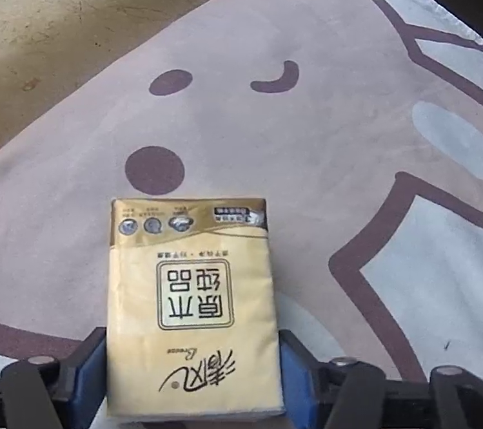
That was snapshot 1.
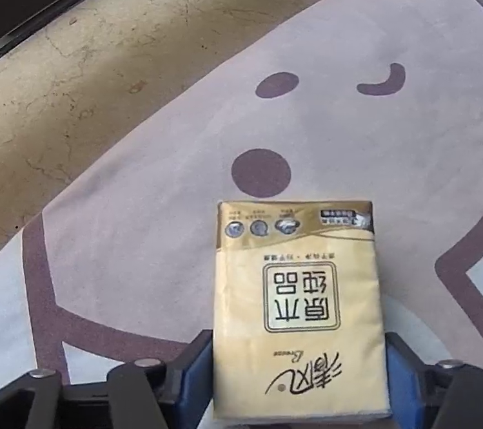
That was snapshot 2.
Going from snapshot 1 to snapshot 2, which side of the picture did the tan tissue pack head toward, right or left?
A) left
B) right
B)
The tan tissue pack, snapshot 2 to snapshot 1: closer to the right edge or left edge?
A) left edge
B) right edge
A)
